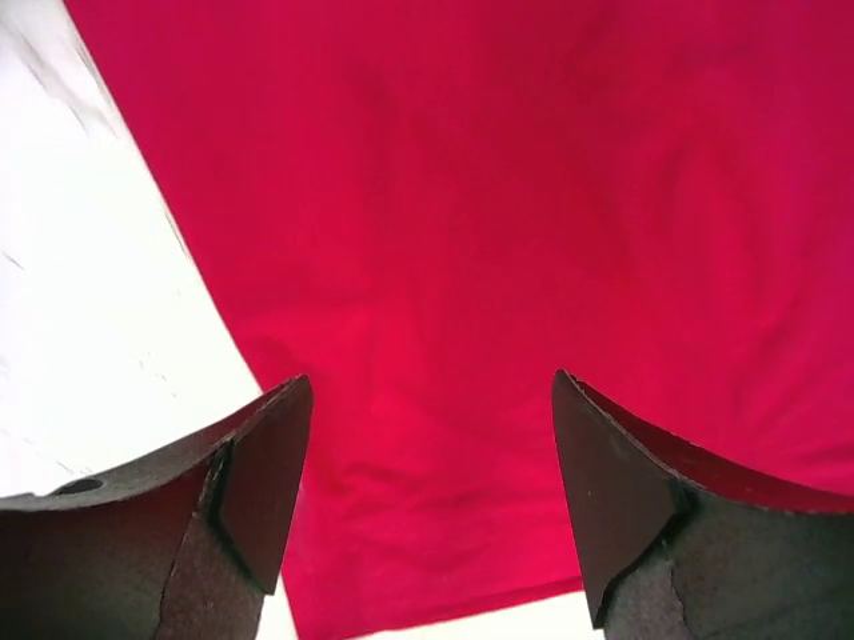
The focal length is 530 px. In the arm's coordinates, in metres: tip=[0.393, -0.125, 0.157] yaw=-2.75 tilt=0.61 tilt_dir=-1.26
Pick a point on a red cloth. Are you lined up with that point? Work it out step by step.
Red cloth: at (441, 203)
Going straight down, the gripper lands at: (417, 285)
Gap right in the image ≈ 0.014 m
Gap up in the image ≈ 0.044 m
Image right, in the arm's axes = (cos(yaw), sin(yaw)) = (cos(-2.75), sin(-2.75)) = (-0.924, -0.382)
Image up, in the arm's axes = (-sin(yaw), cos(yaw)) = (0.382, -0.924)
Move = gap right * image right + gap up * image up = 0.014 * (-0.924, -0.382) + 0.044 * (0.382, -0.924) = (0.004, -0.046) m
New position = tip + move = (0.393, -0.125) + (0.004, -0.046) = (0.397, -0.171) m
Length of the move = sqrt(0.004^2 + (-0.046)^2) = 0.046 m
Lined up (within 0.02 m)? 0.046 >= 0.02, so no
